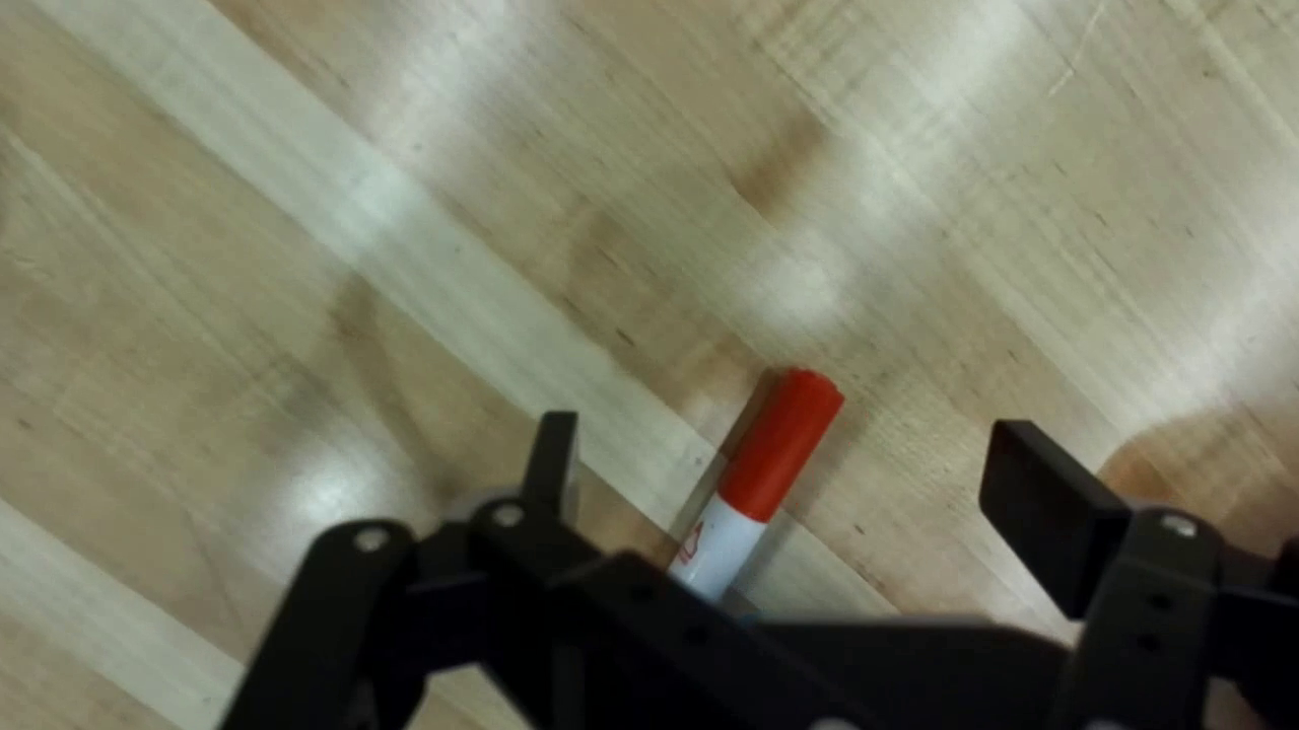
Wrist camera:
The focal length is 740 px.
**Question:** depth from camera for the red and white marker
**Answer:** Maybe 19.3 centimetres.

